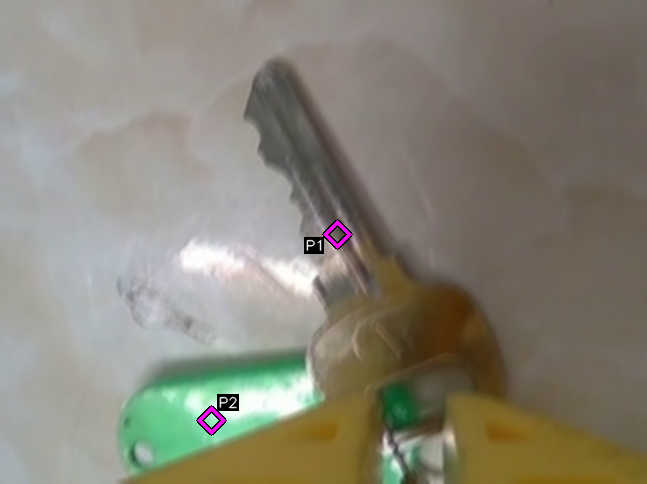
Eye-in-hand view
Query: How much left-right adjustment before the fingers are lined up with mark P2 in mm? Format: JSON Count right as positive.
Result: {"right_mm": -31}
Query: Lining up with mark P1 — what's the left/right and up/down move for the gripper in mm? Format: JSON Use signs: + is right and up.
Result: {"right_mm": -10, "up_mm": 19}
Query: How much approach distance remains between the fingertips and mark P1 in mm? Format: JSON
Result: {"value_mm": 16}
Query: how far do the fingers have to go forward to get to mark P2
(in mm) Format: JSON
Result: {"value_mm": 14}
